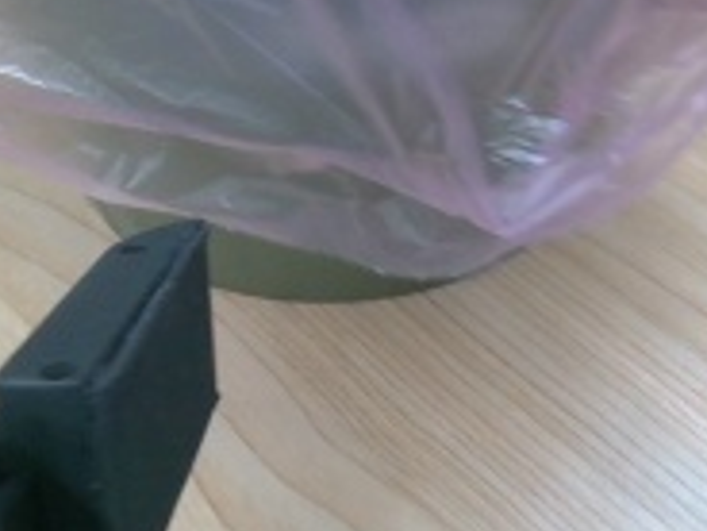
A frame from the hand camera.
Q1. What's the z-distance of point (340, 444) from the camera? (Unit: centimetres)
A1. 18.5 centimetres

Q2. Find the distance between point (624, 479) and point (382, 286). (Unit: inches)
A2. 2.8 inches

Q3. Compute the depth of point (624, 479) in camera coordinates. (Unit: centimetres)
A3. 17.7 centimetres

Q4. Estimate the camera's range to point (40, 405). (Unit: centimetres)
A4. 6.7 centimetres

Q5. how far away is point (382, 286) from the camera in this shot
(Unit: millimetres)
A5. 208 millimetres

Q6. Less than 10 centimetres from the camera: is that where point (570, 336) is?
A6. no

